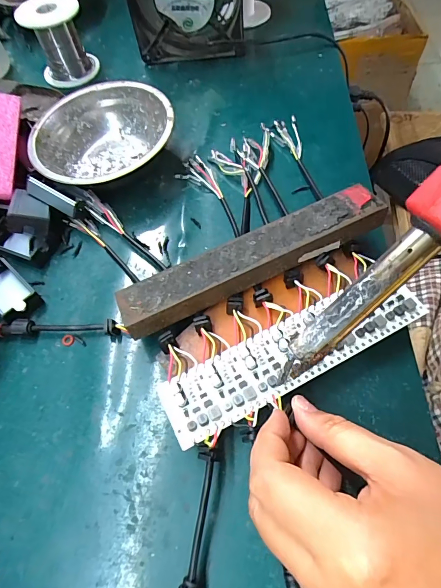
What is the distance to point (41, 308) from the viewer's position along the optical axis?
27.9 cm

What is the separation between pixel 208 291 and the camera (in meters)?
0.23

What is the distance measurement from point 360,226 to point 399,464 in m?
0.15

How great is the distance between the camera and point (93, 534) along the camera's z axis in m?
0.20

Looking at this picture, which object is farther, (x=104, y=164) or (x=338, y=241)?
(x=104, y=164)

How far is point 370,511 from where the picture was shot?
0.438ft

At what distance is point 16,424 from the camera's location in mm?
237

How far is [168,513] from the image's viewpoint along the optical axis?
0.20 meters

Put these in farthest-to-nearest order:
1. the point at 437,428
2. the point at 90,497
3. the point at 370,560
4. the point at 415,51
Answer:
the point at 415,51, the point at 437,428, the point at 90,497, the point at 370,560

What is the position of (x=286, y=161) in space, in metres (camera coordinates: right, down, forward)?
(0.061, -0.123, 0.334)

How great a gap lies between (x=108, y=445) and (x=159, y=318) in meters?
0.09

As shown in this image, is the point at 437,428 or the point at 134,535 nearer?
the point at 134,535

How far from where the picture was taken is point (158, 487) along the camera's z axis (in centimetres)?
21.2

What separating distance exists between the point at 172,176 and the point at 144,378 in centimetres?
18.6

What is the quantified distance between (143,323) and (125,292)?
2.8 cm

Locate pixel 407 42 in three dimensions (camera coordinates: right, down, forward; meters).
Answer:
(0.469, -0.632, 0.901)

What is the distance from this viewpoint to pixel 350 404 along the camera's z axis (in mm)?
226

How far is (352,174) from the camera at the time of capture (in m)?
0.32

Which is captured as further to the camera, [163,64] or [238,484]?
[163,64]

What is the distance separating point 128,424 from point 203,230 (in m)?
0.16

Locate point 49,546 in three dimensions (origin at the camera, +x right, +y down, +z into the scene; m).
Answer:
(-0.097, 0.142, 0.202)

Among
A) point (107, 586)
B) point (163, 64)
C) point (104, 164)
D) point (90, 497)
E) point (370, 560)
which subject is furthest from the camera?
point (163, 64)

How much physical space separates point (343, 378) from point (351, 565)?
122 mm
